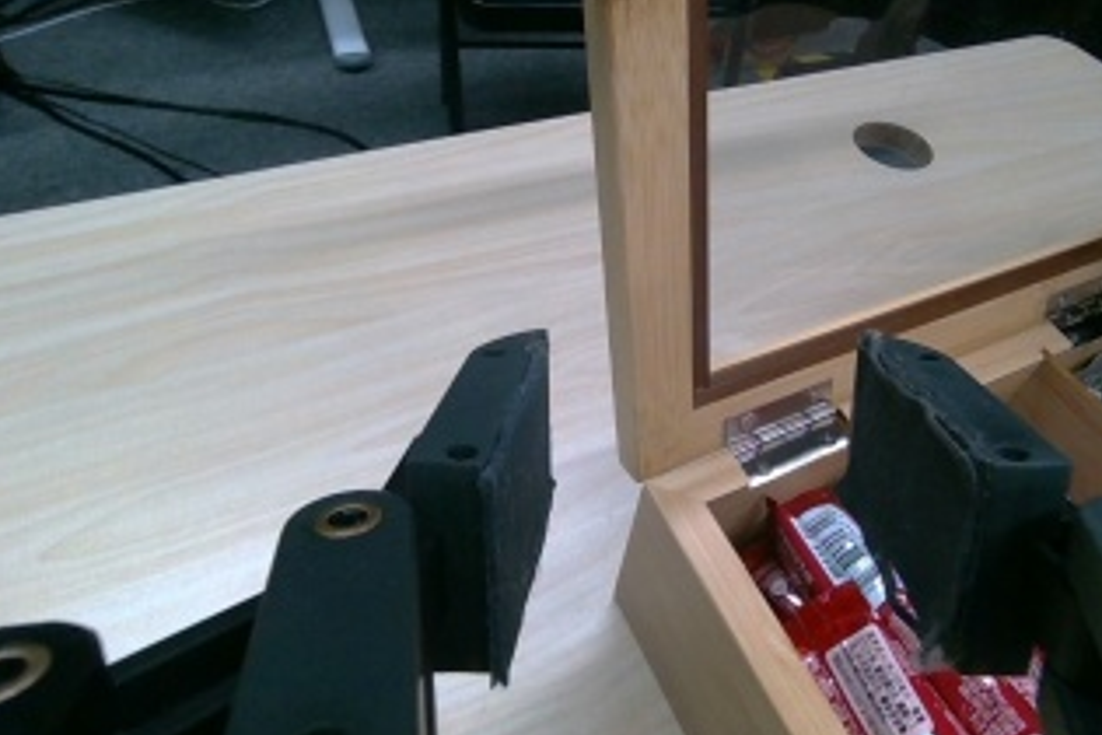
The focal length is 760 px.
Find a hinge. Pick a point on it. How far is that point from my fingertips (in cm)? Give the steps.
Where the fingertips would meet: pixel (704, 407), depth ≈ 11.4 cm
Hinge: pixel (781, 435), depth ≈ 21.7 cm
Ahead = object depth − fingertip depth = 21.7 − 11.4 = 10.3 cm
Right of the fingertips ≈ 3.1 cm
Down from the fingertips ≈ 1.5 cm
Total distance = √(ahead² + right² + down²) = √(10.3² + 3.1² + 1.5²) = 10.9 cm
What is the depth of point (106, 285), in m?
0.315
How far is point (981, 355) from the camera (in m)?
0.249
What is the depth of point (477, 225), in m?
0.368
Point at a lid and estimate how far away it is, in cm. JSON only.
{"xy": [1033, 208], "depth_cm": 24.9}
